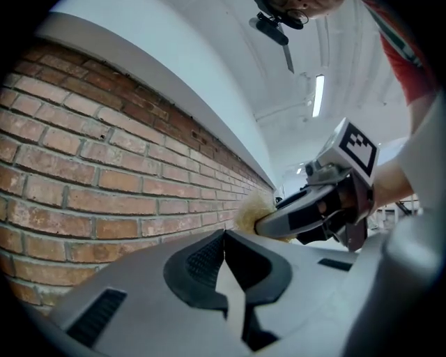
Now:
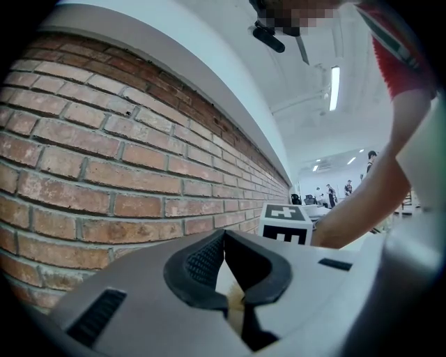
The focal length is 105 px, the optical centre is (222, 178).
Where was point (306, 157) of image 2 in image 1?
[290, 161]
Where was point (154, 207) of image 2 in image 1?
[131, 228]
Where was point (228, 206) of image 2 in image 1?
[206, 220]
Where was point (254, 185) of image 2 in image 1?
[234, 194]
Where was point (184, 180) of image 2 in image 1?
[159, 200]
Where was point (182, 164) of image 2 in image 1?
[157, 185]
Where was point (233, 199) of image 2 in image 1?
[212, 211]
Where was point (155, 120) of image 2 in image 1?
[129, 142]
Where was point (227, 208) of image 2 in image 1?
[205, 222]
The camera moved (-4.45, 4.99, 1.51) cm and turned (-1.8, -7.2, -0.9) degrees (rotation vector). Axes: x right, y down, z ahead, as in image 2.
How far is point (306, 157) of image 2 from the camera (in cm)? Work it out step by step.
Match in image 1: (290, 161)
Lens distortion: too large to triangulate
Depth by eye ≈ 274.0 cm
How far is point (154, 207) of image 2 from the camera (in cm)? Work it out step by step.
Match in image 1: (131, 228)
Lens distortion: too large to triangulate
Depth by eye ≈ 22.4 cm
